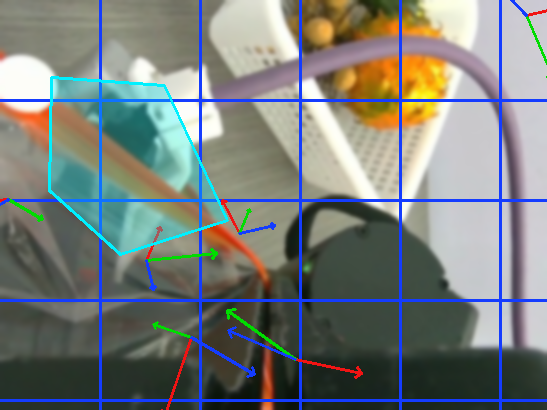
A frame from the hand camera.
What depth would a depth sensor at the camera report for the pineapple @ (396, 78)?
around 16.3 inches

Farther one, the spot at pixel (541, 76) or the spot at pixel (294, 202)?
the spot at pixel (541, 76)

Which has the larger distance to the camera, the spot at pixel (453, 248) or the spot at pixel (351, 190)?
the spot at pixel (453, 248)

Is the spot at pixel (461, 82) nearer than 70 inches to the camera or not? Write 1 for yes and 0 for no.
1

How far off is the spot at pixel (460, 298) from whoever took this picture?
around 6.1 inches

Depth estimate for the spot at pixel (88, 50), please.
around 11.7 inches

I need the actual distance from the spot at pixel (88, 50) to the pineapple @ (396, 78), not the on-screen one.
around 10.2 inches

